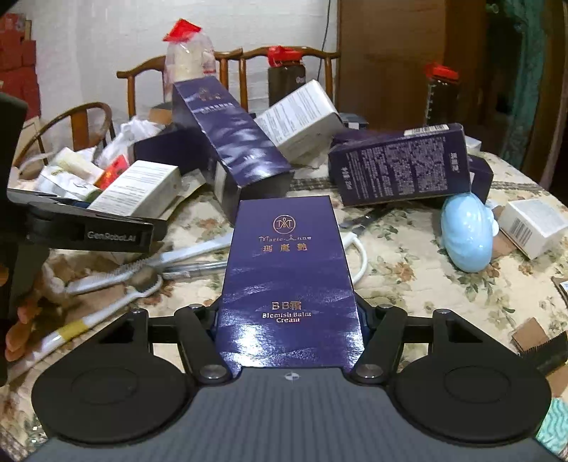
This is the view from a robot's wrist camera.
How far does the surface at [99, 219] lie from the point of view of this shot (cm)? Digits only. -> 13.3
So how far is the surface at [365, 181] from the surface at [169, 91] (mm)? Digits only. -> 403
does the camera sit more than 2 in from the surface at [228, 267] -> yep
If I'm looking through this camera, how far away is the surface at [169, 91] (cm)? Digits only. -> 40.9
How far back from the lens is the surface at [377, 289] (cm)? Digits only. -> 18.0
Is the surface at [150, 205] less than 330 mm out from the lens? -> yep
